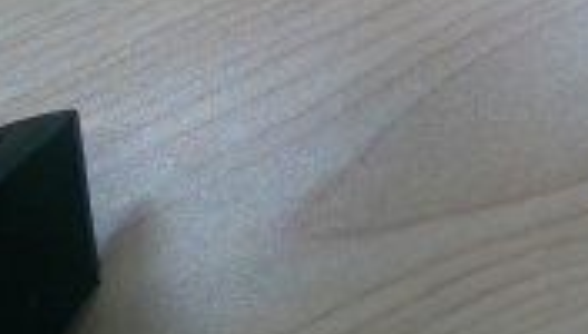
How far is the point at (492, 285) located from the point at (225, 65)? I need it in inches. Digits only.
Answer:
2.0
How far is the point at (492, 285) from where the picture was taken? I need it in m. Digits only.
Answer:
0.095
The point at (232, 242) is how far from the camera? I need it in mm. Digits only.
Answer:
101
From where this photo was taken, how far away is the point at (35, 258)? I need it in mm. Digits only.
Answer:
77
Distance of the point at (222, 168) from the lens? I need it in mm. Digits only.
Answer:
106
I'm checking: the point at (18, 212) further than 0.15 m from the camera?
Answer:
no
